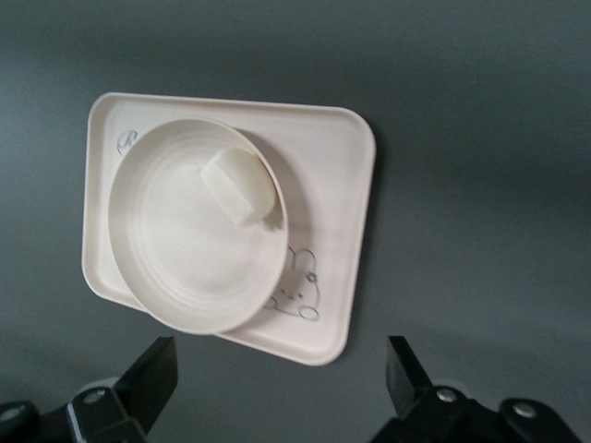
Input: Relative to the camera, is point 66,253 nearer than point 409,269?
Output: Nope
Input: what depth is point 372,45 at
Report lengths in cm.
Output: Depth: 28.7 cm.
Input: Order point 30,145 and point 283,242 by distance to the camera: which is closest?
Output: Point 283,242, it seems.
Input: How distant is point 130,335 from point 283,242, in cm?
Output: approx 22.4 cm
